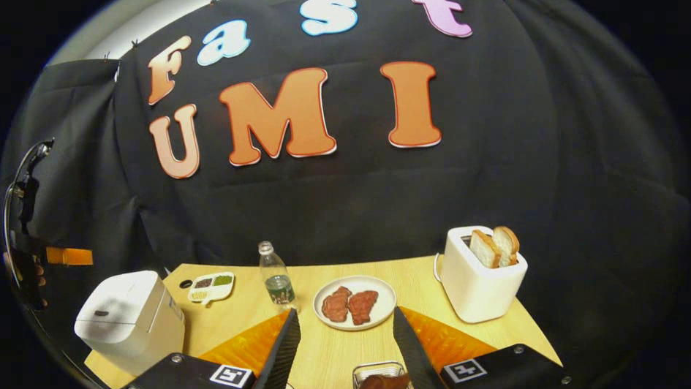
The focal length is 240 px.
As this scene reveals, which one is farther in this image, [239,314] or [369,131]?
[369,131]

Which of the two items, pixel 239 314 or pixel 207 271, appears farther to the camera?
pixel 207 271

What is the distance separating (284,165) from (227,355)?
2.214 feet

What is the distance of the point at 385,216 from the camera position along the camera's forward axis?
0.739 m

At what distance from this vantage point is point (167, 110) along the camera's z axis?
63.5 cm

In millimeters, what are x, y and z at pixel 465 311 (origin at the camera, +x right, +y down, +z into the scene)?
(242, 260, 370)

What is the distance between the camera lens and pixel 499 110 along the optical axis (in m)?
0.606

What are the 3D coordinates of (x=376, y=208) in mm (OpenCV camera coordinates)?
(97, 48, 733)

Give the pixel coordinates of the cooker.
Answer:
(128, 320)

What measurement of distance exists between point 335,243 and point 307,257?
0.126m

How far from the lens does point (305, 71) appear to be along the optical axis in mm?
610

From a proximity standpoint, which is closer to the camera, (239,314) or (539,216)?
(239,314)

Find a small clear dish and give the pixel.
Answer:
(382, 387)

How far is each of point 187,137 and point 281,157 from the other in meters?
0.378

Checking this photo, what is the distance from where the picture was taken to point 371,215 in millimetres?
740

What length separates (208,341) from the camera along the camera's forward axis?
377 mm

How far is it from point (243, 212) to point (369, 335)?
0.608m

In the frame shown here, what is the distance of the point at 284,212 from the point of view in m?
0.759

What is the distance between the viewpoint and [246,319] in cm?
46.9
